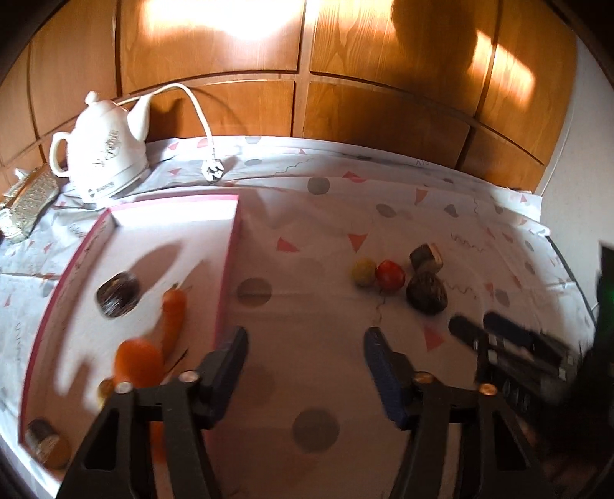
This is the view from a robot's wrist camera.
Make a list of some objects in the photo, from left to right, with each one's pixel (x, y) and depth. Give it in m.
1. dark round chocolate: [118, 296], 0.142 m
2. orange fruit: [137, 362], 0.107 m
3. orange carrot: [174, 300], 0.157 m
4. yellow green fruit: [363, 270], 0.205 m
5. red tomato: [390, 277], 0.205 m
6. dark round chocolate: [425, 293], 0.195 m
7. brown cylindrical candy: [427, 257], 0.220 m

